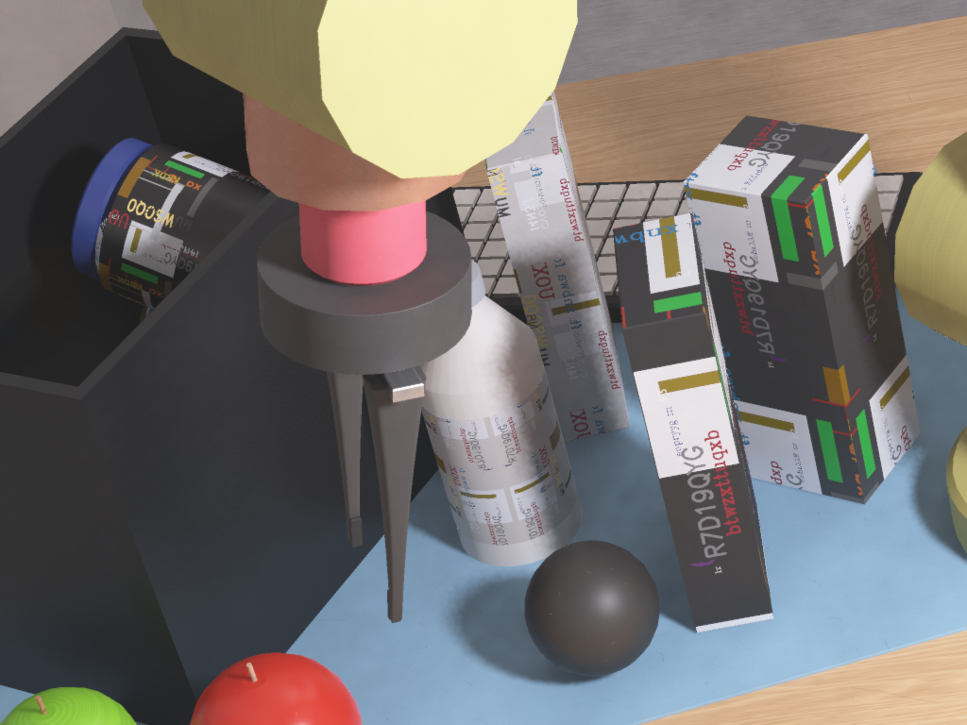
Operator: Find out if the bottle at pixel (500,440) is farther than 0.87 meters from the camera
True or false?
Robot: true
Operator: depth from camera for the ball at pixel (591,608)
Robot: 1.41 meters
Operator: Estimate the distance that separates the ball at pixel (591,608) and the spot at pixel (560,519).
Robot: 0.13 meters
